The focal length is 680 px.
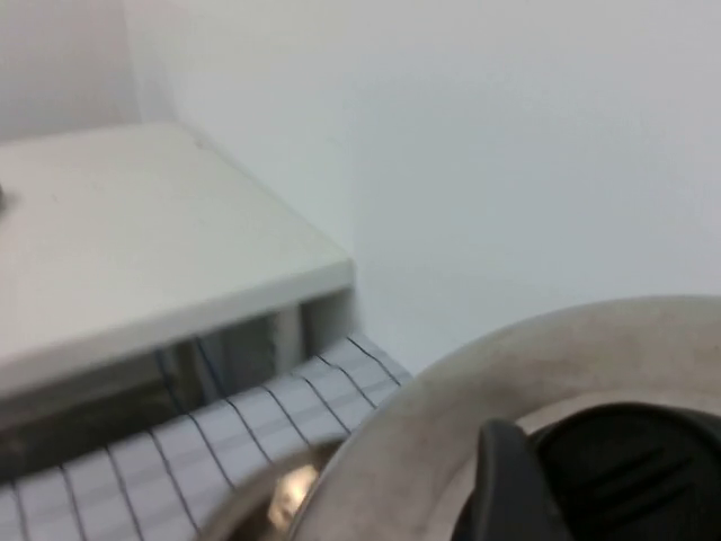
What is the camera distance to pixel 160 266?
2.508 feet

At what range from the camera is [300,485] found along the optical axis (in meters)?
0.42

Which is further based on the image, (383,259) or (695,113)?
(383,259)

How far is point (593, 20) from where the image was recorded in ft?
1.41

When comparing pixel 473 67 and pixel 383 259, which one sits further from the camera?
pixel 383 259

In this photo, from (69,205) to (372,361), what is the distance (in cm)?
45.0

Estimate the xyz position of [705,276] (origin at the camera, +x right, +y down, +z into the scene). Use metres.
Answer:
(0.199, -0.005, 0.395)

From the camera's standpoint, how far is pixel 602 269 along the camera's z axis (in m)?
0.47

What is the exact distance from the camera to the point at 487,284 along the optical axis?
1.936 ft

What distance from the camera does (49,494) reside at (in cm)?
61.0

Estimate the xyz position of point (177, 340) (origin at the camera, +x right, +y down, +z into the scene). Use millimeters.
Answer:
(-189, 58, 715)

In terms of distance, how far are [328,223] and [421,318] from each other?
0.19m

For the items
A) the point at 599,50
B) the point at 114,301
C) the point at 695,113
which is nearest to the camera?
the point at 695,113

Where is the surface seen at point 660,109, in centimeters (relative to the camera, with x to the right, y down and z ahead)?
(17.5, -10.2, 39.9)

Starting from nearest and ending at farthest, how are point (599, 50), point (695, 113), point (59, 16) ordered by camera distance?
1. point (695, 113)
2. point (599, 50)
3. point (59, 16)

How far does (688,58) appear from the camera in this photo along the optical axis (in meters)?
0.38

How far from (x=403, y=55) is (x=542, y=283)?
0.24 meters

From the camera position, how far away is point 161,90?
124.5 centimetres

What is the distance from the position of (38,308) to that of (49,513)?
0.20 meters

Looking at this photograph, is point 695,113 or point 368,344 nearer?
point 695,113

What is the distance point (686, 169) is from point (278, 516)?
0.31 meters

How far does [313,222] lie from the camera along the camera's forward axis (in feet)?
2.77
